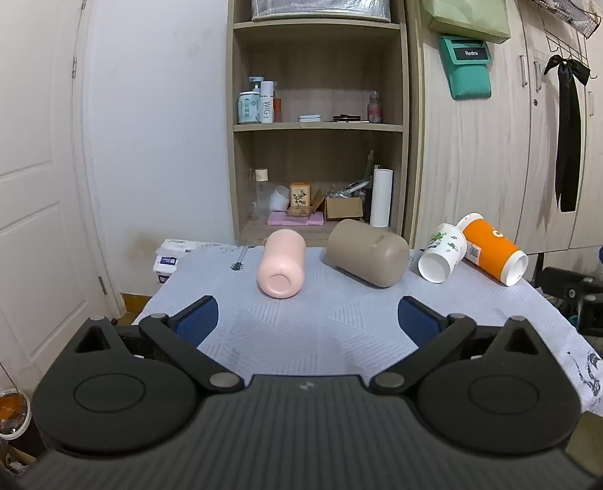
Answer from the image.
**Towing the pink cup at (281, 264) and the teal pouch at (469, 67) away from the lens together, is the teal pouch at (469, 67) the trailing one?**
no

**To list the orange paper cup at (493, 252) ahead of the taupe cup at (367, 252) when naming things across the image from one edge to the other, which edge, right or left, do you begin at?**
right

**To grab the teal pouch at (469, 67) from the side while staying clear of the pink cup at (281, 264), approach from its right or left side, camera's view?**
right

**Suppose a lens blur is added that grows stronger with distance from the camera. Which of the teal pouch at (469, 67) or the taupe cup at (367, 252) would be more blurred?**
the teal pouch

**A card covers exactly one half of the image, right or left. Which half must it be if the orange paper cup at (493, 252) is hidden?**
right

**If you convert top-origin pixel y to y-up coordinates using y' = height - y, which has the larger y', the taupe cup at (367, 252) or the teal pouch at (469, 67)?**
the teal pouch

